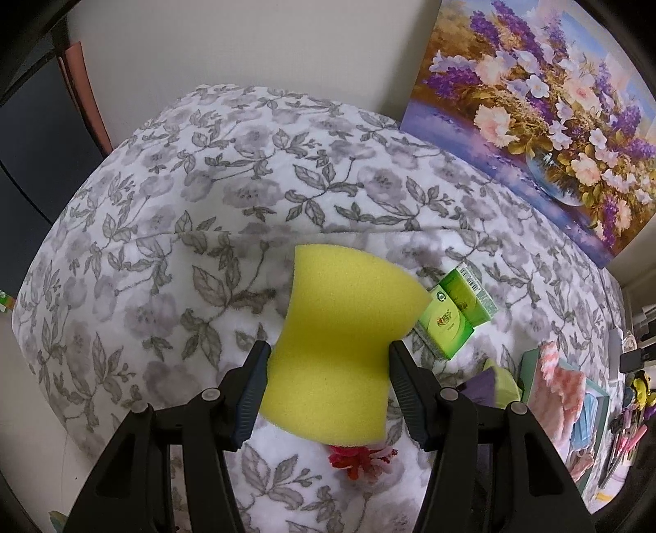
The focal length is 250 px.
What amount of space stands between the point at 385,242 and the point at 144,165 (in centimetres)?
40.2

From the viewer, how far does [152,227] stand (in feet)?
0.854

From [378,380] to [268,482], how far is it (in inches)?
6.62

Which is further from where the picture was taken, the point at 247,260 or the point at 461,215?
the point at 461,215

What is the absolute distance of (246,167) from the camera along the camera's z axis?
0.311 meters

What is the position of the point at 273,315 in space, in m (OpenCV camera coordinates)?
(-0.051, 0.032, 0.237)

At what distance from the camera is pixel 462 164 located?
0.367 metres

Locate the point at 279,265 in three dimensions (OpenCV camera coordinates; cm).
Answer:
(-4.9, -1.6, 25.6)

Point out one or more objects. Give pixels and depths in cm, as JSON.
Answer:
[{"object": "yellow sponge", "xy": [340, 340], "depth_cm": 11.3}, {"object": "floral cloth", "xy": [172, 213], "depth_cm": 27.2}]

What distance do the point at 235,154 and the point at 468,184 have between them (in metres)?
0.369

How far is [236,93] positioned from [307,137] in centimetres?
25.0

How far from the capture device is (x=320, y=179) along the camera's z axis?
12.27 inches

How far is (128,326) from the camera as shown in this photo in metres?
0.212

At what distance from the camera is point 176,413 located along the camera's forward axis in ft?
0.217

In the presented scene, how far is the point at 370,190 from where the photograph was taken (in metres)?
0.312

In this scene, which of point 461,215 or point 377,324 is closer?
point 377,324

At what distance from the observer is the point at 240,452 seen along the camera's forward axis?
18.3cm

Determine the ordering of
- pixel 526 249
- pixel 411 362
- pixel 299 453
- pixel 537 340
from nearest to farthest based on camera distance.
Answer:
pixel 411 362 → pixel 299 453 → pixel 537 340 → pixel 526 249
